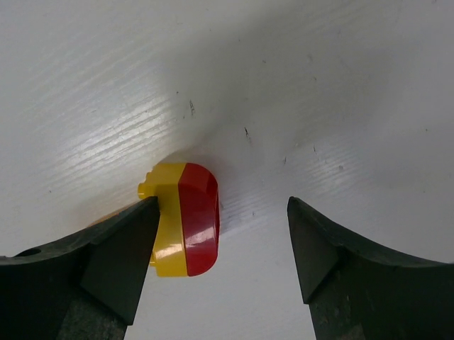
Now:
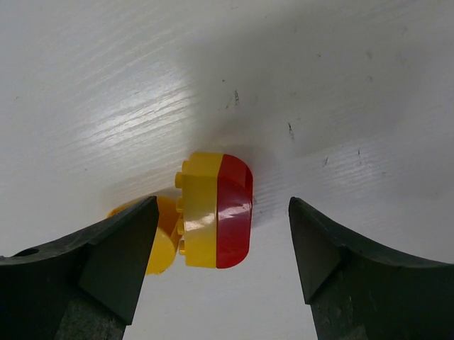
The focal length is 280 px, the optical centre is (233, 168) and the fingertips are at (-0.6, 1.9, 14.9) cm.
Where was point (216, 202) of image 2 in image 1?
[180, 210]
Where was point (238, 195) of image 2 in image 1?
[203, 202]
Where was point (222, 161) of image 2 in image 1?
[185, 170]
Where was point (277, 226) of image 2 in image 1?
[247, 229]
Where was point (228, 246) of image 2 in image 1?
[197, 253]
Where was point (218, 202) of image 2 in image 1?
[183, 209]
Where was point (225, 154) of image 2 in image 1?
[188, 163]
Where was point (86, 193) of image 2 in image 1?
[51, 215]
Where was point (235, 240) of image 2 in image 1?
[204, 246]
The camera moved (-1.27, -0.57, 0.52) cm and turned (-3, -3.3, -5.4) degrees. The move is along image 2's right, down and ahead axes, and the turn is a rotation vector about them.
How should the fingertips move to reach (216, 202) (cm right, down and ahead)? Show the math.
Same point in image 1: (180, 210)
Lens distortion: small
With the camera's turn undone = (180, 210) rotated by (3, 3.3, 5.4) degrees = (194, 190)
Shift in x = 194 − 216 = -22 px
Pixels from centre = 194 − 233 = -39 px
Depth = (focal length × move right − pixels from centre × move ahead) / shift = (280 × (-1.27) − (-39) × 0.52) / (-22) = (-355.6 − (-20.28)) / (-22) = -335.32 / (-22) = 15.2 cm
Right of the camera = (x − centre x) × depth / focal length = (216 − 233) × 15.2 / 280 = -0.9 cm
Down from the camera = (y − centre y) × depth / focal length = (202 − 168) × 15.2 / 280 = 1.8 cm
Offset = (right, down, depth) − fingertips = (-0.9, 1.8, 15.2) − (-0.6, 1.9, 14.9) = (-0.3, -0.1, 0.3) cm
Would closing now pinch that exact spot? yes
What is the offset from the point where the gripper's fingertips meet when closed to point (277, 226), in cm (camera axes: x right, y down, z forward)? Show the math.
Same point in image 1: (247, 229)
Lens distortion: small
With the camera's turn undone = (247, 229) rotated by (3, 3.3, 5.4) degrees = (258, 216)
Shift in x = 258 − 277 = -19 px
Pixels from centre = 258 − 233 = 25 px
Depth = (focal length × move right − pixels from centre × move ahead) / shift = (280 × (-1.27) − 25 × 0.52) / (-19) = (-355.6 − 13) / (-19) = -368.6 / (-19) = 19.4 cm
Right of the camera = (x − centre x) × depth / focal length = (277 − 233) × 19.4 / 280 = 3.0 cm
Down from the camera = (y − centre y) × depth / focal length = (226 − 168) × 19.4 / 280 = 4.0 cm
Offset = (right, down, depth) − fingertips = (3.0, 4.0, 19.4) − (-0.6, 1.9, 14.9) = (3.6, 2.1, 4.5) cm
Would closing now pinch that exact spot? no
